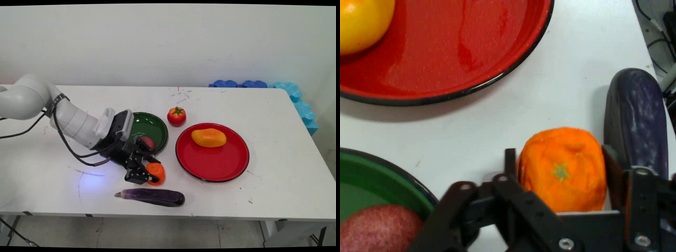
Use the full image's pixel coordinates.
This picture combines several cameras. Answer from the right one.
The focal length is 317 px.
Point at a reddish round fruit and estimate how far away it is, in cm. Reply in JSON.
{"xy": [379, 228], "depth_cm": 17.6}
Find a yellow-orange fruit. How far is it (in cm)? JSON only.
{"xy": [361, 21], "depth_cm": 25.1}
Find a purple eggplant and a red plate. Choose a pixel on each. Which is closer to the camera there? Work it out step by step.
Purple eggplant: pixel (635, 121), depth ≈ 22.7 cm
Red plate: pixel (471, 47), depth ≈ 28.5 cm
Depths: 22.7 < 28.5
Closer to the camera: purple eggplant
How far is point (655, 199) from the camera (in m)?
0.11
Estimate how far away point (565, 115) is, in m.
0.27
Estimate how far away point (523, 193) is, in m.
0.12
